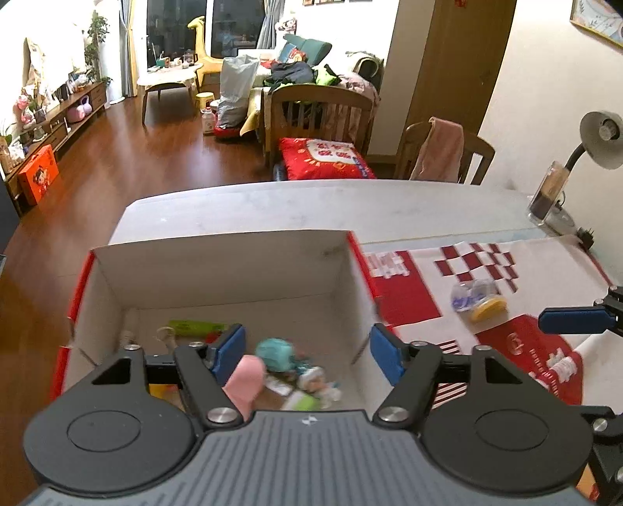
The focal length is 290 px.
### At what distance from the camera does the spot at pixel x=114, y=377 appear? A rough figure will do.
The camera is 8 centimeters from the spot at pixel x=114, y=377.

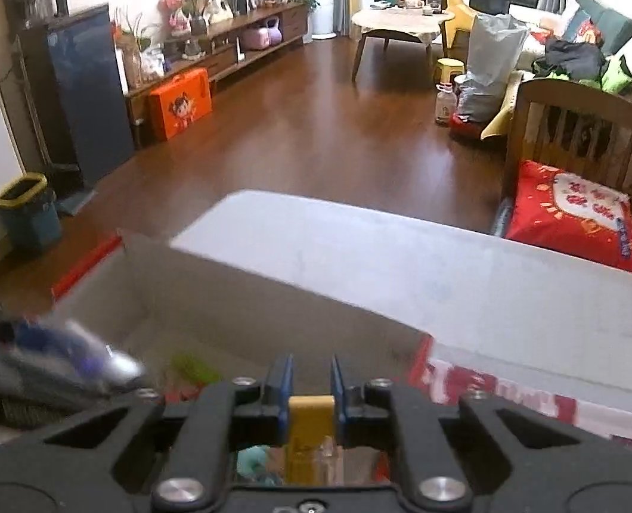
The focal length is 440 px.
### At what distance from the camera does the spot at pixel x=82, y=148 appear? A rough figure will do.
The camera is 194 centimeters from the spot at pixel x=82, y=148.

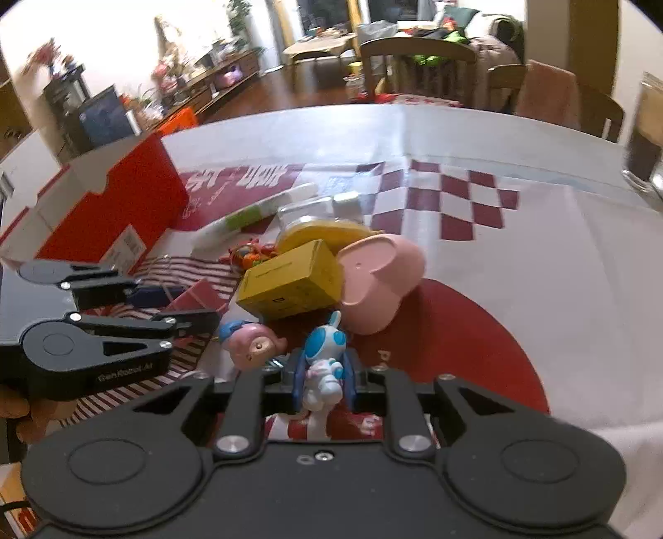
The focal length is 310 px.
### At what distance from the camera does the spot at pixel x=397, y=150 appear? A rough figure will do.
The camera is 36 centimeters from the spot at pixel x=397, y=150.

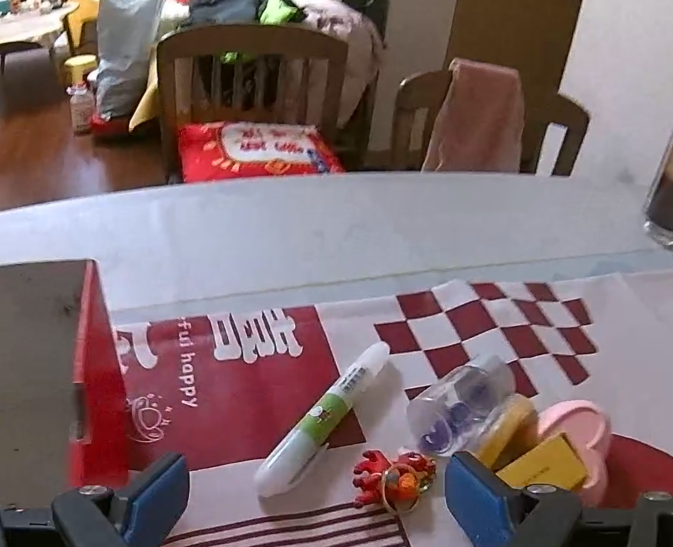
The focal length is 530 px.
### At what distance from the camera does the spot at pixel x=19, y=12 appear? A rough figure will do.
The camera is 298 centimeters from the spot at pixel x=19, y=12.

